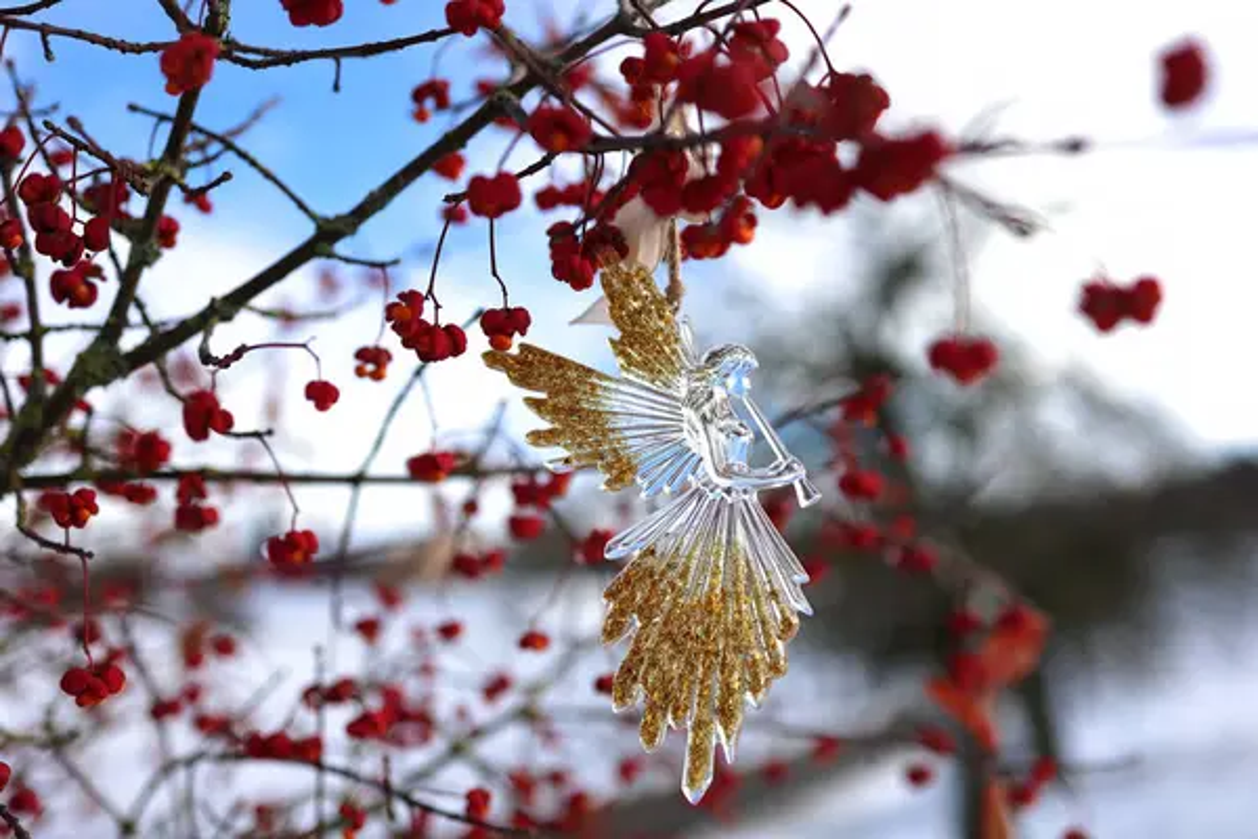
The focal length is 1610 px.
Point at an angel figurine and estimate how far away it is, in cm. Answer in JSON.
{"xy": [695, 540], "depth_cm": 37.8}
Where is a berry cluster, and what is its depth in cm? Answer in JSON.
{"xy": [1120, 303], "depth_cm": 31.2}
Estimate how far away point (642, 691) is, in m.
0.367
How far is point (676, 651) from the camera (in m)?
0.372
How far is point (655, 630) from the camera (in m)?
0.370
